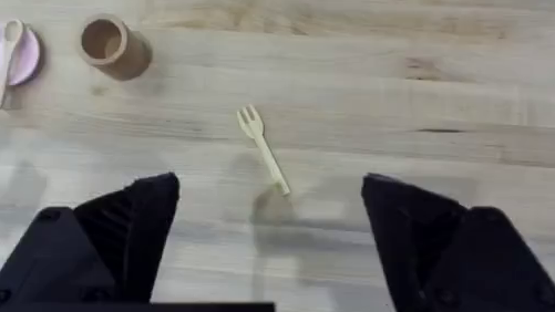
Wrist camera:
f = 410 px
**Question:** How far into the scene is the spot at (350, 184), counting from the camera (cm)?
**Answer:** around 46.3cm

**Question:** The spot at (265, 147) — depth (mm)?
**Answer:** around 464mm

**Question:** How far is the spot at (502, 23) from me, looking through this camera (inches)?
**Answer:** around 18.7in

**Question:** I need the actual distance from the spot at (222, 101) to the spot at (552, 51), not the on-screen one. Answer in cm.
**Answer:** around 38.4cm

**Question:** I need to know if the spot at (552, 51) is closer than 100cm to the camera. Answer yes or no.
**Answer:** yes

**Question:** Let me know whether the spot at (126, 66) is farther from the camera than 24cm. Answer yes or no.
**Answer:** yes

